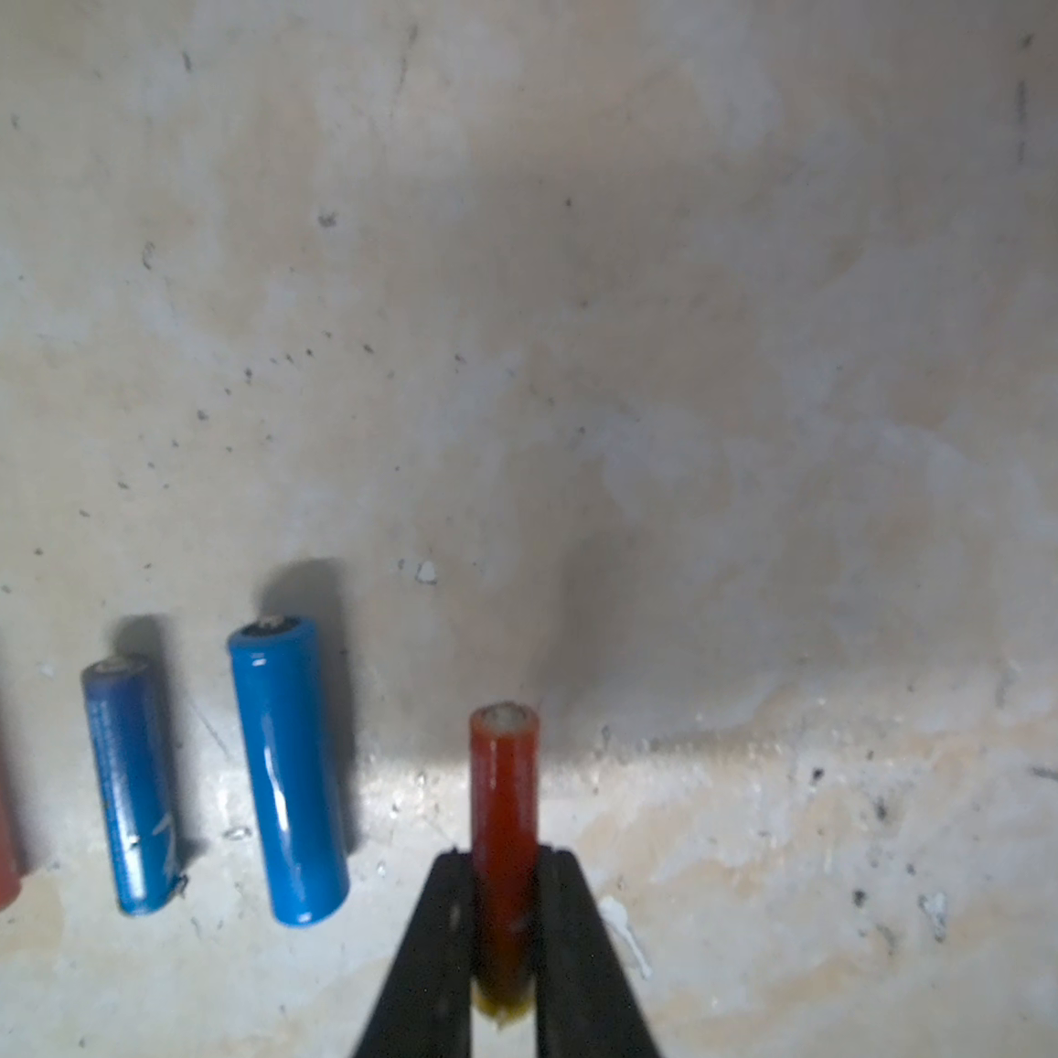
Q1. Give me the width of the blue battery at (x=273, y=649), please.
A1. Approx. 1.3cm.

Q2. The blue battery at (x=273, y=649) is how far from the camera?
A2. Approx. 9.6cm.

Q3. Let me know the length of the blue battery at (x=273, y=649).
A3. Approx. 5.0cm.

